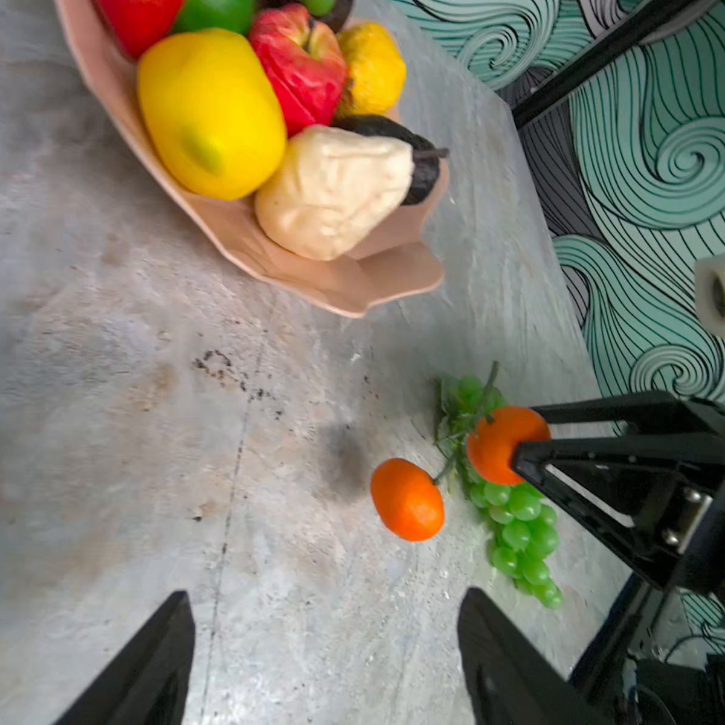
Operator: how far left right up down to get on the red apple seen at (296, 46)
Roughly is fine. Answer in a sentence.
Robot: Along its own axes, the gripper should go toward the red apple seen at (296, 46) by 1 centimeter to the left and 14 centimeters up.
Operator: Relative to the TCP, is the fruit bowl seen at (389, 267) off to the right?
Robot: Yes
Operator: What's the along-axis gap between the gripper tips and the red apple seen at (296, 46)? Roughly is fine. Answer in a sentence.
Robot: The fingertips would draw level with the red apple seen at (296, 46) after a forward move of 21 centimeters.
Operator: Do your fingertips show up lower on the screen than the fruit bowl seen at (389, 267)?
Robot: Yes.
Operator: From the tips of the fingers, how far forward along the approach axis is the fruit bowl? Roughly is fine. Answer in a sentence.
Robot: Counting only the direction the gripper points, the fruit bowl is ahead of the jaw tips by 20 centimeters.
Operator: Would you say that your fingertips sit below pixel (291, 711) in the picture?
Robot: No.
